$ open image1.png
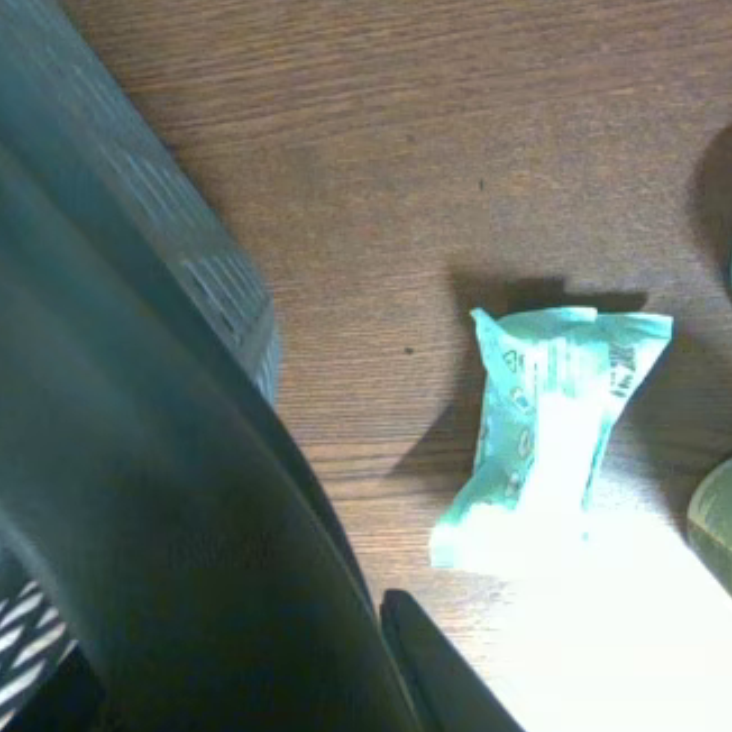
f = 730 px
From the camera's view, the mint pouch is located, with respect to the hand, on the right.
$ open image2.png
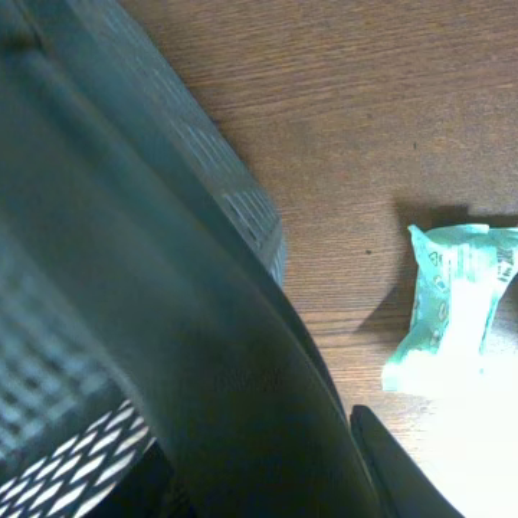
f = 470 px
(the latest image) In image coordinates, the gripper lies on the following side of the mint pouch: left.
